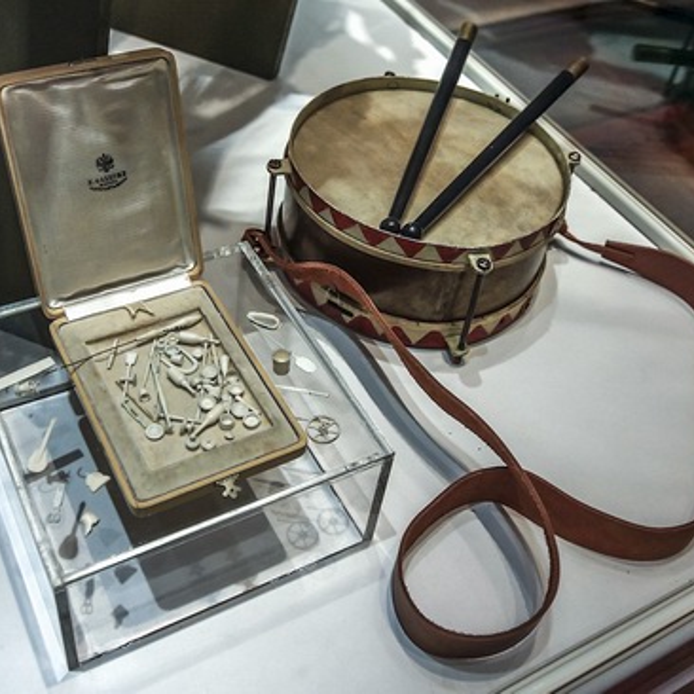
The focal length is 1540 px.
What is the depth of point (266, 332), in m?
1.041
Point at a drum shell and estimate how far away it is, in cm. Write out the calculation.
Position in the image: (416, 264)
Endpoints: (287, 192), (529, 294)
Apparent size = √((529 - 287)² + (294 - 192)²) = 263 px
Actual size ≈ 17.8 cm
Depth = focal length × actual size / apparent size = 1540 × 17.8 / 263 = 104.2 cm
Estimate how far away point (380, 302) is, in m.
1.056
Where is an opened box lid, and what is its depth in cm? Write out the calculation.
Position in the image: (99, 175)
Endpoints: (82, 61), (116, 291)
Apparent size = √((116 - 82)² + (291 - 61)²) = 232 px
Actual size ≈ 14.5 cm
Depth = focal length × actual size / apparent size = 1540 × 14.5 / 232 = 96.2 cm
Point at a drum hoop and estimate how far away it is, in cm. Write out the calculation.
Position in the image: (404, 243)
Endpoints: (287, 160), (564, 213)
Apparent size = √((564 - 287)² + (213 - 160)²) = 282 px
Actual size ≈ 18.5 cm
Depth = focal length × actual size / apparent size = 1540 × 18.5 / 282 = 101.0 cm
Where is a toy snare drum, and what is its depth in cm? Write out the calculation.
Position in the image: (456, 247)
Endpoints: (292, 141), (539, 277)
Apparent size = √((539 - 292)² + (277 - 141)²) = 282 px
Actual size ≈ 19.4 cm
Depth = focal length × actual size / apparent size = 1540 × 19.4 / 282 = 105.9 cm
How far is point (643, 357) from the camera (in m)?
1.105
